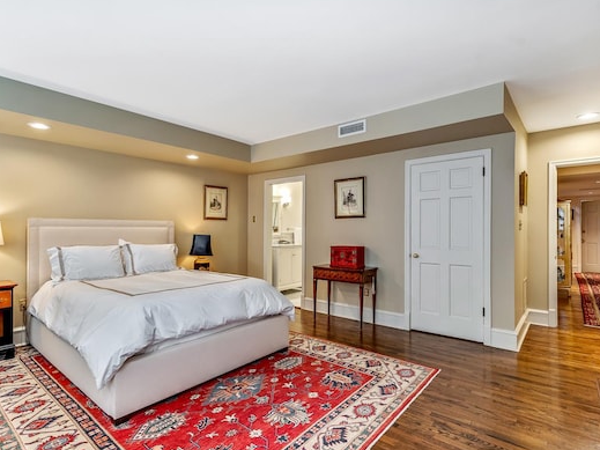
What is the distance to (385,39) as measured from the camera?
7.74 ft

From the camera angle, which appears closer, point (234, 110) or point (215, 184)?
point (234, 110)

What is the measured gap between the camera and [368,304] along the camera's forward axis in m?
4.68

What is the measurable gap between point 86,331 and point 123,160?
2.68 metres

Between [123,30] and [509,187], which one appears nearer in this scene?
[123,30]

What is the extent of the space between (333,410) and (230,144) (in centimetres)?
355

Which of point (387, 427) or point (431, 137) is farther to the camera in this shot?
point (431, 137)

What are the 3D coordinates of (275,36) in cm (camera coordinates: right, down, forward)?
(-17, -124, 226)

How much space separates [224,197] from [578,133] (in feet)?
15.7

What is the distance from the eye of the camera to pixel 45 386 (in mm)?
2496

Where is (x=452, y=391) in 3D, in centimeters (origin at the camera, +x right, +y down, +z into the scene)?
(115, 127, 268)

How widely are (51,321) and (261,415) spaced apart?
6.56ft

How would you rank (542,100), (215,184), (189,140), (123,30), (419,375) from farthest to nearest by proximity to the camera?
1. (215,184)
2. (189,140)
3. (542,100)
4. (419,375)
5. (123,30)

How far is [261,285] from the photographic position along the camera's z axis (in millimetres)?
3247

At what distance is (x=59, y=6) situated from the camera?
1.87 m

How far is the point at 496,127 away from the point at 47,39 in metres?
3.85

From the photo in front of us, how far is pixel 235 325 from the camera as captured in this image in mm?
2883

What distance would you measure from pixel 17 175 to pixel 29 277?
1083mm

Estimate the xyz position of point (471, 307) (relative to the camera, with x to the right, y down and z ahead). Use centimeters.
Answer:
(188, 91, 393)

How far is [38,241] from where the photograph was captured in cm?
348

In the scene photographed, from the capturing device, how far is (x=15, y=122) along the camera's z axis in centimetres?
296

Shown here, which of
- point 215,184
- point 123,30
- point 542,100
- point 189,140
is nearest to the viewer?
point 123,30

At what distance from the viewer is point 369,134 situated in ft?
12.7
